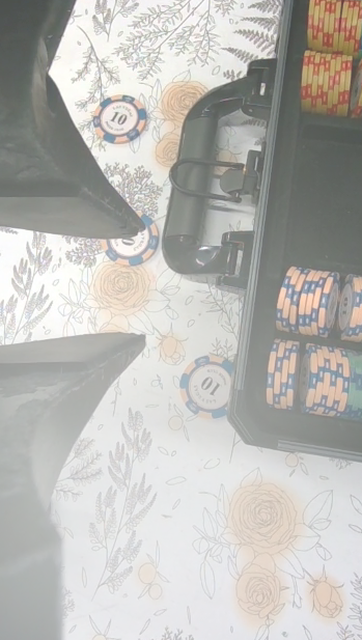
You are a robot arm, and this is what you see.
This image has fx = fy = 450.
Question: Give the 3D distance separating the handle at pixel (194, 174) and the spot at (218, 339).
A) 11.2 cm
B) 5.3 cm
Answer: A) 11.2 cm

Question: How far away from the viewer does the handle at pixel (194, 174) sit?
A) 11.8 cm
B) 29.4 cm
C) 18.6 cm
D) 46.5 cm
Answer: B) 29.4 cm

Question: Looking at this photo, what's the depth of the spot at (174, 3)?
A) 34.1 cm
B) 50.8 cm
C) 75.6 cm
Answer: A) 34.1 cm

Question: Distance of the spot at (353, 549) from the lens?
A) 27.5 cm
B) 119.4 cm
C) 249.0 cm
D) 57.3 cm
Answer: A) 27.5 cm

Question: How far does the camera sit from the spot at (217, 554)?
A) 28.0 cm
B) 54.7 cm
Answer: A) 28.0 cm

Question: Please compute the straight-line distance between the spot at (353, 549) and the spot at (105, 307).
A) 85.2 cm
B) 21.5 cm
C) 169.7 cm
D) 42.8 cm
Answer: B) 21.5 cm

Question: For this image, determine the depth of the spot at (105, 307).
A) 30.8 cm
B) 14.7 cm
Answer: A) 30.8 cm

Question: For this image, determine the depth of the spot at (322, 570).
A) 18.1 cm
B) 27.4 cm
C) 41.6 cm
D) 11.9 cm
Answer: B) 27.4 cm

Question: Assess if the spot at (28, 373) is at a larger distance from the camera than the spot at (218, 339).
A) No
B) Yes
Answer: A) No

